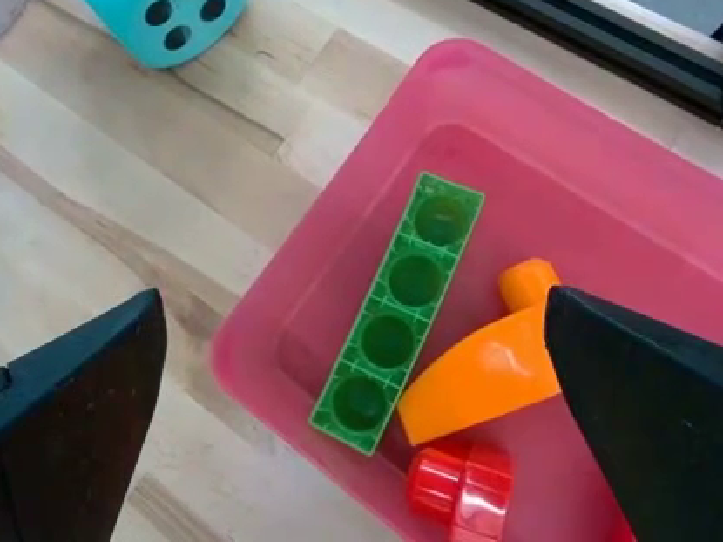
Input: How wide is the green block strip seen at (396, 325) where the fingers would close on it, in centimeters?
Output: About 3.2 cm
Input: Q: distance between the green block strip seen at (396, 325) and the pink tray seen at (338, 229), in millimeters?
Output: About 71 mm
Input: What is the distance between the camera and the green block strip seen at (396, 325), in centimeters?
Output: About 25.8 cm
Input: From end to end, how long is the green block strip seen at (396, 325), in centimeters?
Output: About 12.6 cm
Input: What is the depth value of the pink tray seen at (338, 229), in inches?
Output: About 12.2 in
